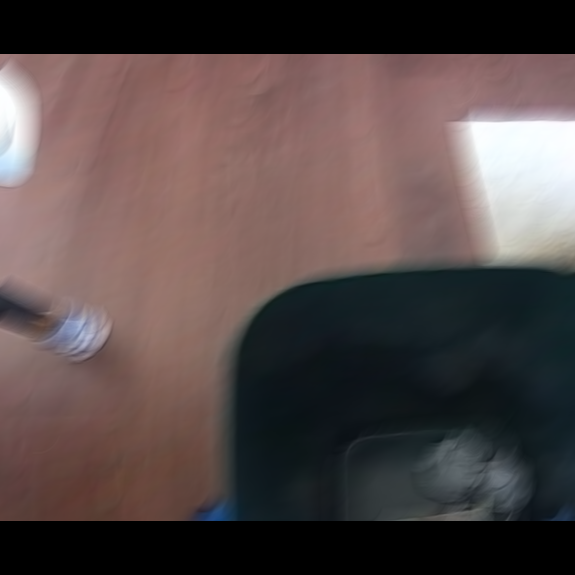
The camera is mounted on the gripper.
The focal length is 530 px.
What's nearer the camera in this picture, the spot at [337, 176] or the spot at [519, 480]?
spot at [519, 480]
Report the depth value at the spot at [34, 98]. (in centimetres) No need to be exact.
97
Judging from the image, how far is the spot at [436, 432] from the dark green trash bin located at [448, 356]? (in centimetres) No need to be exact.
15
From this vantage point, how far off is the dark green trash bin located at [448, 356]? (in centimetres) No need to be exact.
37
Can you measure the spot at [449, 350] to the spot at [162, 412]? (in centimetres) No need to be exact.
35
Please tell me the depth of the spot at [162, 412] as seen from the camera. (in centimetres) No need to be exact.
58
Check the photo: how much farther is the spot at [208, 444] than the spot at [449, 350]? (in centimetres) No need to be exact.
19
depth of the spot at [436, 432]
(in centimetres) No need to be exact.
49
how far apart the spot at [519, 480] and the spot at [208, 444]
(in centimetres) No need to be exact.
32
